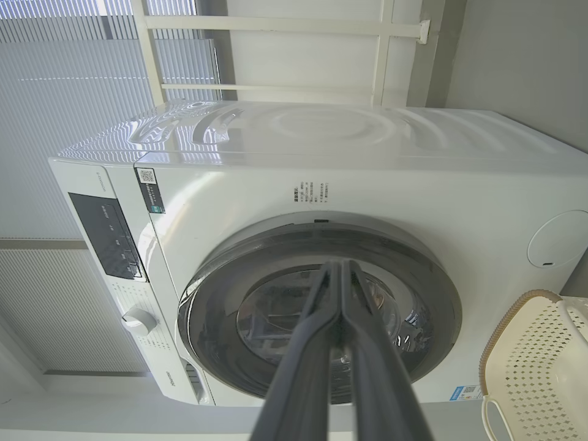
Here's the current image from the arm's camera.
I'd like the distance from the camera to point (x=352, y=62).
105.6 centimetres
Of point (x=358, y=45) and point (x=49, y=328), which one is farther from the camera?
point (x=49, y=328)
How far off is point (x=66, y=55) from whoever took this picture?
111.6 centimetres
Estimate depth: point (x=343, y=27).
99.9 centimetres
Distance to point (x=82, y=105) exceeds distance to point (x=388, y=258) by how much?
83.4 centimetres
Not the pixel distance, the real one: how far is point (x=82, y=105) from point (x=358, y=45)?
103.1 centimetres
